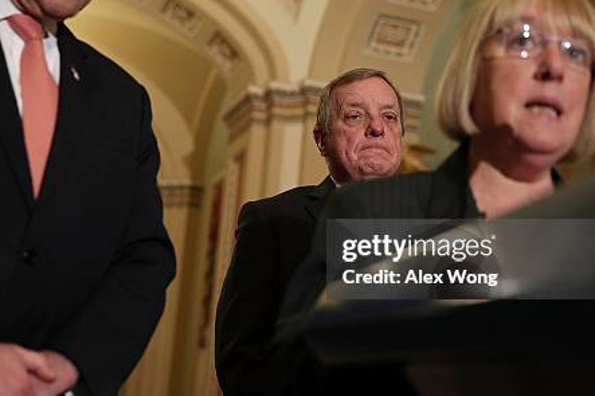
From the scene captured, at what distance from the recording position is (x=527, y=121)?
139 centimetres

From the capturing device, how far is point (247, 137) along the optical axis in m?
10.4

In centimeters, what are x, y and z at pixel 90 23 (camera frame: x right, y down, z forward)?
(-259, -219, 1247)

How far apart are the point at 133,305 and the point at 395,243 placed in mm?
595

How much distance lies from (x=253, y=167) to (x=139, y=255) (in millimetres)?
8198

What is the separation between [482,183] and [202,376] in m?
9.45

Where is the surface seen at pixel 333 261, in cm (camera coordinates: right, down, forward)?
(5, 9, 138)

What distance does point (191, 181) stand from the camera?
14127mm

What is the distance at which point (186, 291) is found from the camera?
1334cm

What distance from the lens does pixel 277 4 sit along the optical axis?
1005 centimetres

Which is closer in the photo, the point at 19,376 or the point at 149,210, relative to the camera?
the point at 19,376

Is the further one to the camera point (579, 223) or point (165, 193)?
point (165, 193)

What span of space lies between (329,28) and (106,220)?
8.15 meters

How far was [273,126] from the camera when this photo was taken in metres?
9.87

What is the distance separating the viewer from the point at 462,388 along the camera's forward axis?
1.25 m

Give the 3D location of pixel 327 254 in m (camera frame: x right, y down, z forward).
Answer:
(0.04, 0.08, 1.39)

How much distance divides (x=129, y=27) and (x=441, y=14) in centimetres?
463

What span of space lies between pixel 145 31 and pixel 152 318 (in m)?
11.2

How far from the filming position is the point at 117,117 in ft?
6.19

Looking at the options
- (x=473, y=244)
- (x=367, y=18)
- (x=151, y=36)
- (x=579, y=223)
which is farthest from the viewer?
(x=151, y=36)

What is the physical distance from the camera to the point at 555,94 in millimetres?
1390

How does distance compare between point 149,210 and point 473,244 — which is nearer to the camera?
point 473,244

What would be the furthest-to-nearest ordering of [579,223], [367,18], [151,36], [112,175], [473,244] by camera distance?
[151,36]
[367,18]
[112,175]
[473,244]
[579,223]
